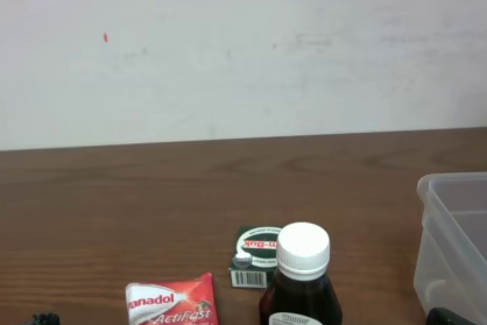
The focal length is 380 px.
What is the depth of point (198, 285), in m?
0.29
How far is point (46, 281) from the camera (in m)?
0.36
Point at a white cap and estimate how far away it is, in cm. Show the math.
Location: (302, 238)
Edges: (302, 223), (302, 280)
Apparent size = 280 - 223 = 57 px
Physical size ≈ 3.3 cm
Distance from the camera = focal length · physical size / apparent size = 380 · 3.3 / 57 = 22.0 cm
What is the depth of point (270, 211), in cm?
43.6
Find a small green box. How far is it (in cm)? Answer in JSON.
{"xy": [252, 267], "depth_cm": 32.5}
